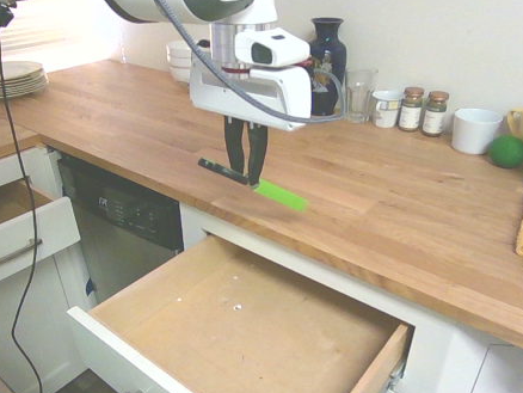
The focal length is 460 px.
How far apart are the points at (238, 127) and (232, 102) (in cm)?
4.0
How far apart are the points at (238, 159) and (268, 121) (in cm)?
9.8
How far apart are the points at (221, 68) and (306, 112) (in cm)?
13.6
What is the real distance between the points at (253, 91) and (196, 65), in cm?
11.0
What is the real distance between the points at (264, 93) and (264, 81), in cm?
1.6
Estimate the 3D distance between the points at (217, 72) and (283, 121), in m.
0.13
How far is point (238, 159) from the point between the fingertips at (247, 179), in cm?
3.5
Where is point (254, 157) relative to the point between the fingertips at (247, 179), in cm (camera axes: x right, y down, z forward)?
1.0, -2.8, -4.2
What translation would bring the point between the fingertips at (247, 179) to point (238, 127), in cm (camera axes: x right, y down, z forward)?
-1.4, -7.2, -3.7
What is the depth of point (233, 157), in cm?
68.1
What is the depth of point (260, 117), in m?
0.60
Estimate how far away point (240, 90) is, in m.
0.61
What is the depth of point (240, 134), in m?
0.67
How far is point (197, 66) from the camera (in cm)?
65.2
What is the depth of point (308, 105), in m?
0.58
